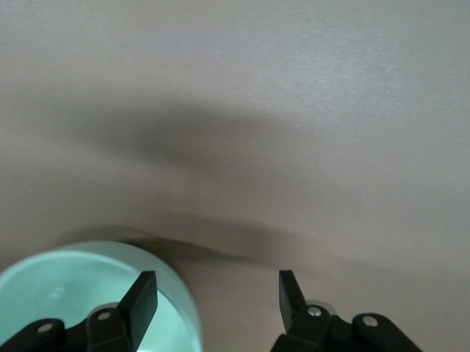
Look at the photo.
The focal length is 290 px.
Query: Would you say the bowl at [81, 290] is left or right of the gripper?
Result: left
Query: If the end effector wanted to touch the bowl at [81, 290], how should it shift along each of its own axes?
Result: left: 9.9 cm; down: 2.5 cm; forward: 3.5 cm
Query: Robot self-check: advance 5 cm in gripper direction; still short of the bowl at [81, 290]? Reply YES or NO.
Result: NO
